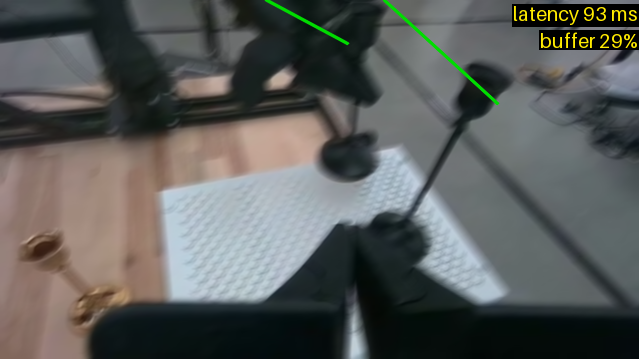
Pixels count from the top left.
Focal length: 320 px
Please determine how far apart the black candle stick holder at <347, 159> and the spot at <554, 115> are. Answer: 282.0 cm
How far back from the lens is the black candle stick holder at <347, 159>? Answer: 36.1 cm
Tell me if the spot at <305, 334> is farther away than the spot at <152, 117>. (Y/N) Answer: N
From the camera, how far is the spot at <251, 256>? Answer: 32.8 cm
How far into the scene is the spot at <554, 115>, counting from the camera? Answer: 249.7 cm
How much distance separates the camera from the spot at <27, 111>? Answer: 54.9 cm
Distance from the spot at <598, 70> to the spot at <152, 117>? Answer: 350.1 cm
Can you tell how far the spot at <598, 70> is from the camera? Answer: 273.5 cm
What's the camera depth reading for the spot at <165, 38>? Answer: 266.9 cm
